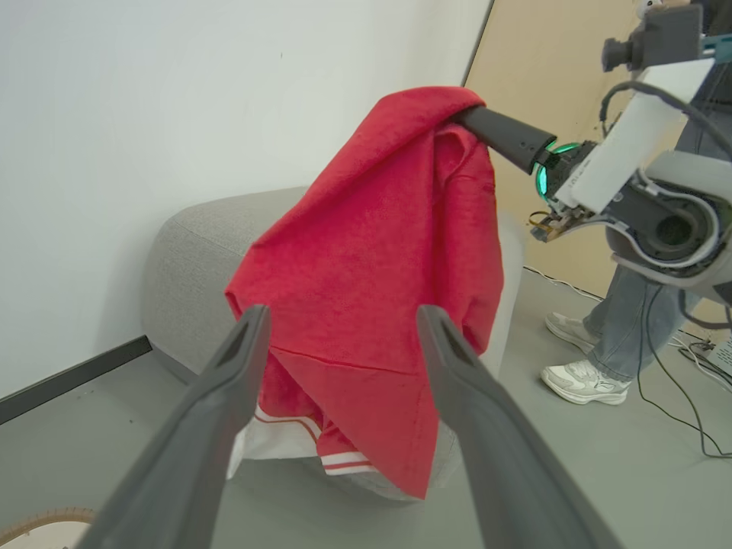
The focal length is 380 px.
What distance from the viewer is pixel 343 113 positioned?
3.015ft

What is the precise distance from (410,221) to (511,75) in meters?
1.575

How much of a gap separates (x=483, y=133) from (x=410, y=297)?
0.114 metres

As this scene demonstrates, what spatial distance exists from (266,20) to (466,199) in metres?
0.580

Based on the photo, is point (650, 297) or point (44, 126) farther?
point (650, 297)

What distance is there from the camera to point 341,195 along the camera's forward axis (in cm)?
24.1

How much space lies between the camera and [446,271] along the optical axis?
24.5 centimetres

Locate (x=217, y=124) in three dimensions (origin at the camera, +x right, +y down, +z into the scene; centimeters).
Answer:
(-25.3, -25.6, 61.8)

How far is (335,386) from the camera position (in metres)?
0.276

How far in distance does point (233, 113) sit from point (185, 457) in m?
0.684

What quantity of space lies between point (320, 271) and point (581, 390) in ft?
3.233

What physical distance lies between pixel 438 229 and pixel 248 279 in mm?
134

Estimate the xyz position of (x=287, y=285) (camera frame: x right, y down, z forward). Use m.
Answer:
(-0.054, 0.008, 0.259)

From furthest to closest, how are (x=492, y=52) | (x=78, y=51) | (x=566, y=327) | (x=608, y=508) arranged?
(x=492, y=52) > (x=566, y=327) > (x=608, y=508) > (x=78, y=51)

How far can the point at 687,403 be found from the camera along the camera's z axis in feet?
3.766

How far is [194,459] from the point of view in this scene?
0.203 ft

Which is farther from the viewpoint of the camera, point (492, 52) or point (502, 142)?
point (492, 52)

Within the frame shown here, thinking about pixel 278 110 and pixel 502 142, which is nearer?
pixel 502 142

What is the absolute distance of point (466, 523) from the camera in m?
0.604

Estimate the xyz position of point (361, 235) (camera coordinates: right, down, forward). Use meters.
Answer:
(-0.003, -0.026, 0.251)

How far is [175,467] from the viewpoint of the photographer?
2.35 inches

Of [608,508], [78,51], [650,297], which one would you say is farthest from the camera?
[650,297]

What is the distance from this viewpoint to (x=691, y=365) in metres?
1.407
